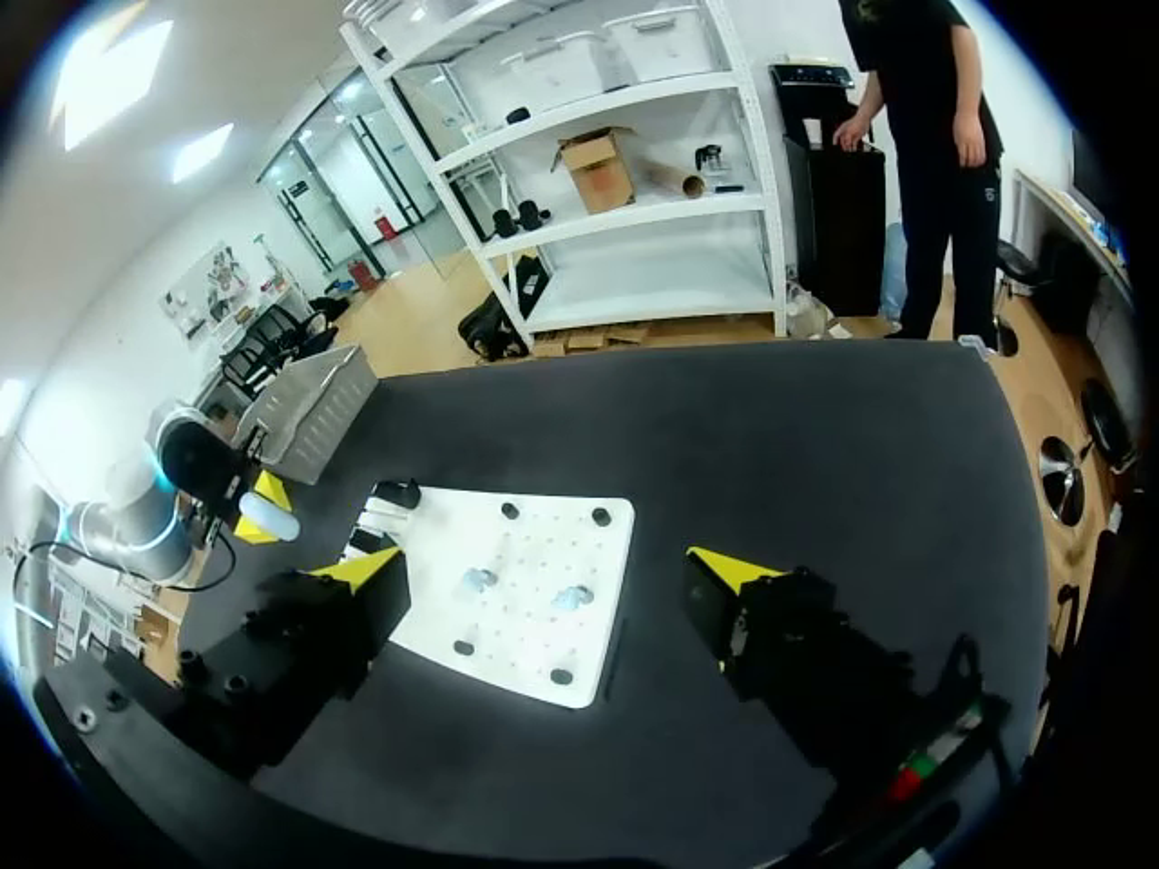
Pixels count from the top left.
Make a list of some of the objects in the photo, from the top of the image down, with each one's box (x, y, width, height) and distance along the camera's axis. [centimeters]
- cardboard box: [556, 127, 80, 87], 102.7 cm
- cardboard tube: [641, 159, 65, 40], 111.3 cm
- white metal shelf: [482, 190, 286, 69], 109.9 cm
- white metal shelf: [527, 248, 248, 85], 148.0 cm
- black backpack: [458, 257, 91, 105], 180.0 cm
- cardboard box: [607, 322, 43, 22], 158.2 cm
- cardboard box: [567, 326, 40, 25], 165.5 cm
- cardboard box: [532, 333, 35, 25], 174.8 cm
- gray plastic basket: [235, 348, 143, 137], 46.4 cm
- white perforated board: [391, 487, 243, 221], 27.0 cm

